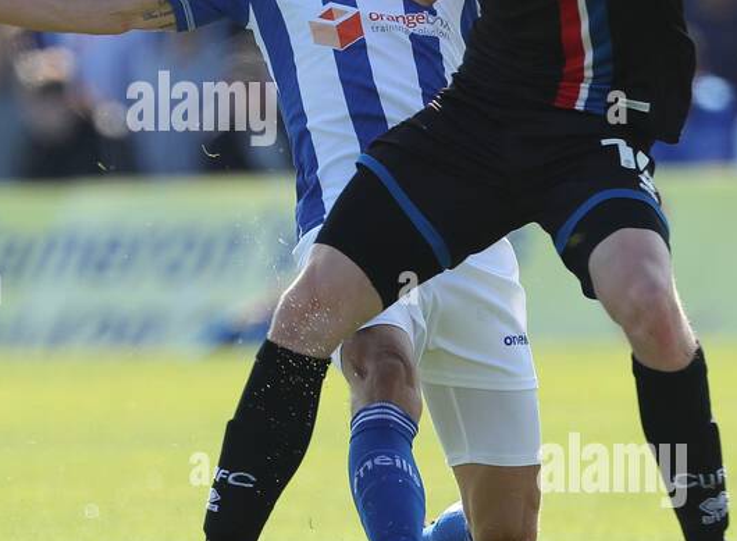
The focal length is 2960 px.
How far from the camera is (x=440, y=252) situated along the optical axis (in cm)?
734

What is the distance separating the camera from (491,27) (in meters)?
7.55

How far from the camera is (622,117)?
746 cm

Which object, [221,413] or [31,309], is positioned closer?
[221,413]

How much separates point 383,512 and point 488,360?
26.2 inches

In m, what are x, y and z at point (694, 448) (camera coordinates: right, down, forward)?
(0.79, 0.43, 7.29)

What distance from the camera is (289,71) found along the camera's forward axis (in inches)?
314

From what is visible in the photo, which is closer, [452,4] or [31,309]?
[452,4]

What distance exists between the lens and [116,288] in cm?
1900

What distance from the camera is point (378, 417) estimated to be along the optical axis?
7.64 m

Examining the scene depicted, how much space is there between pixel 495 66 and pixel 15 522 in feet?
12.0

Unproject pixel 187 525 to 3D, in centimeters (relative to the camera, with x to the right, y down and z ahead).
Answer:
(-62, 87, 1015)

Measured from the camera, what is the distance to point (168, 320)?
1876 cm

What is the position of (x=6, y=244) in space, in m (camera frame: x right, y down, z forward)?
(-2.37, -0.17, 19.28)

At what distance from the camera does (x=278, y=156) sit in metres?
18.8

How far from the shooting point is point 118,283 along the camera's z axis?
1902 cm

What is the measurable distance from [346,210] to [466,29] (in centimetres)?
96

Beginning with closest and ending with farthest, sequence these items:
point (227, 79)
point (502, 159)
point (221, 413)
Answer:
point (502, 159), point (221, 413), point (227, 79)

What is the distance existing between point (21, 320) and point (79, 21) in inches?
467

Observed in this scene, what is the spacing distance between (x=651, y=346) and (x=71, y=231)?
12287mm

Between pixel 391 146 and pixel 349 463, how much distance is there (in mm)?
814

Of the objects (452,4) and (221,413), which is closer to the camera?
(452,4)

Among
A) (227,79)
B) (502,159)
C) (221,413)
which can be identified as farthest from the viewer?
(227,79)
